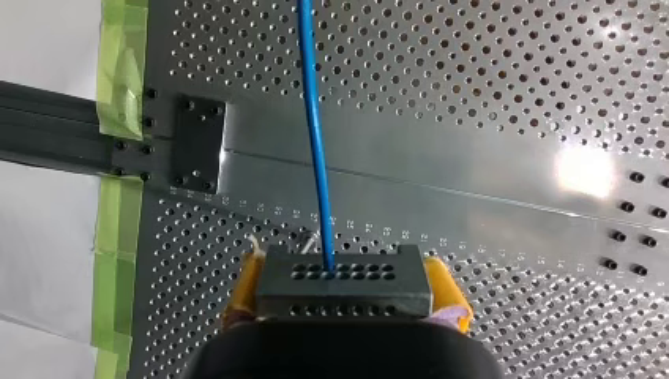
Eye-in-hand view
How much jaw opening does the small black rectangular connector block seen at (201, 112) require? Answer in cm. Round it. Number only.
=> 5
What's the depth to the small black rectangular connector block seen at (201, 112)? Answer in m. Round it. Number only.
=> 0.50
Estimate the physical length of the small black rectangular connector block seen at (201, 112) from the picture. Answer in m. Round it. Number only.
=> 0.10
